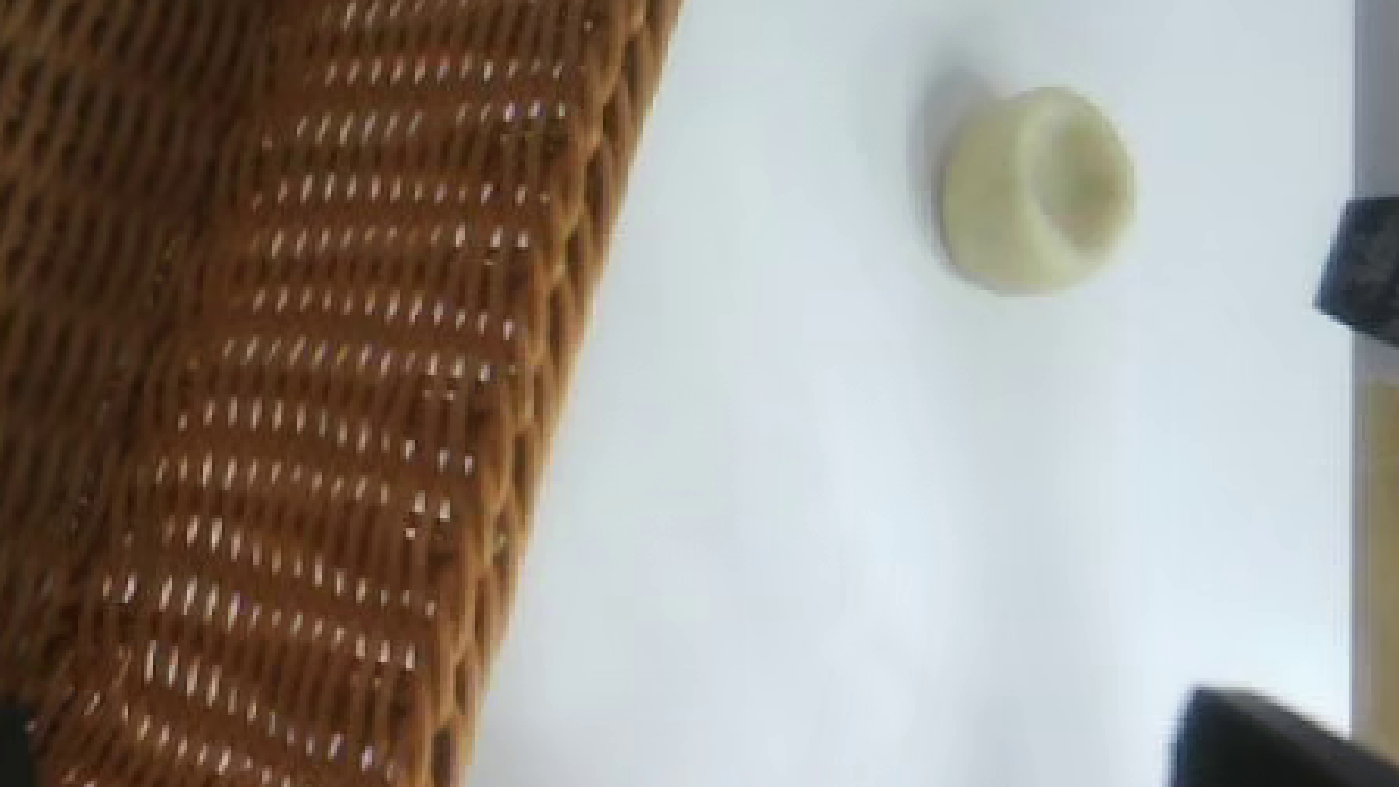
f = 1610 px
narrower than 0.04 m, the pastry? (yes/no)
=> No
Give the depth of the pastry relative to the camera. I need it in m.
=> Estimated at 0.462 m.
